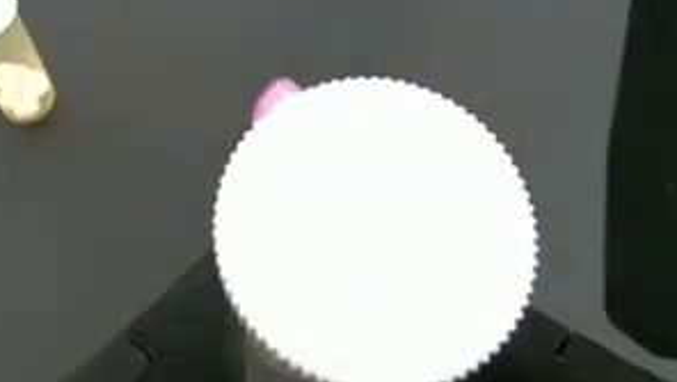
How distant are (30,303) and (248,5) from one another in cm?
15.0

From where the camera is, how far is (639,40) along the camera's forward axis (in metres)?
0.08

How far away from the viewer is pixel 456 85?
0.967 feet

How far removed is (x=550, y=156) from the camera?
0.28 metres

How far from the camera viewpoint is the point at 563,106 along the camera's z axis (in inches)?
11.51

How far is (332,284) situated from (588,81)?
10.13 inches

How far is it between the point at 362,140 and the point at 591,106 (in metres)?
0.24

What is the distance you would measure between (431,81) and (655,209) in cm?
23.0

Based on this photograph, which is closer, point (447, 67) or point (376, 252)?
point (376, 252)

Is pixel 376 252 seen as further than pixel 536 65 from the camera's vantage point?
No

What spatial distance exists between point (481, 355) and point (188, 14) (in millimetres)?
263

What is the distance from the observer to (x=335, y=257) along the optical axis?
65 millimetres

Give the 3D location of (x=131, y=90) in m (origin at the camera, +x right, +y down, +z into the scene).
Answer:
(-0.083, -0.040, 0.287)

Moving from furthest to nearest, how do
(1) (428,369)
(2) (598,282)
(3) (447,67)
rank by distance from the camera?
(3) (447,67) → (2) (598,282) → (1) (428,369)

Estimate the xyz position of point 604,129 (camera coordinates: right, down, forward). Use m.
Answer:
(0.098, -0.024, 0.288)

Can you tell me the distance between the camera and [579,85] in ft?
0.97

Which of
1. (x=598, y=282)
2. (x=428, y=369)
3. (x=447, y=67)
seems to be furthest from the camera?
(x=447, y=67)

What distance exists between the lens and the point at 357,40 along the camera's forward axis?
303 mm

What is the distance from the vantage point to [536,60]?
30.1 cm

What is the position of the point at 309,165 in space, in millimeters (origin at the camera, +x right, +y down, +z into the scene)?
(-3, -2, 67)

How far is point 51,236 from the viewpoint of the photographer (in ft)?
0.84

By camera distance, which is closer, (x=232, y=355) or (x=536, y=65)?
(x=232, y=355)

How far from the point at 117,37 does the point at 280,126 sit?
9.99 inches
